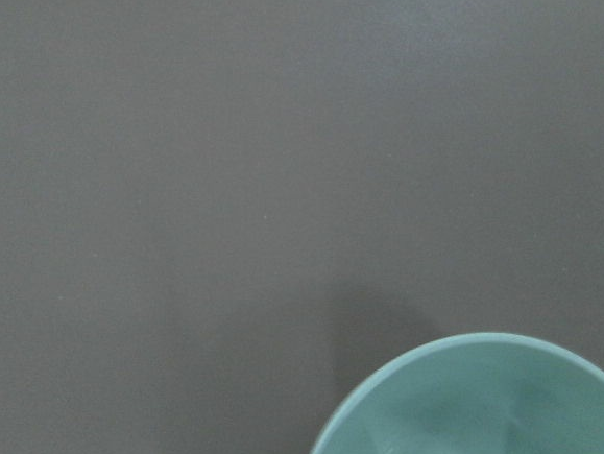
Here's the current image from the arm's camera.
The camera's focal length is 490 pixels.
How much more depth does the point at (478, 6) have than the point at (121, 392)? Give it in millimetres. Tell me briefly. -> By about 63 mm.
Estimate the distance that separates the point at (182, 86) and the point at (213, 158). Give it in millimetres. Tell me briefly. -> Estimated: 38 mm.
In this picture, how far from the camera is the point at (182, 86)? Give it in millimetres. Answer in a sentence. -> Its depth is about 223 mm.
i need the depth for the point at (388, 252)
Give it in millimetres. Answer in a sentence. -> The depth is 219 mm.
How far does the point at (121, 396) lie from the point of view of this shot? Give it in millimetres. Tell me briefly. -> 191 mm, roughly.
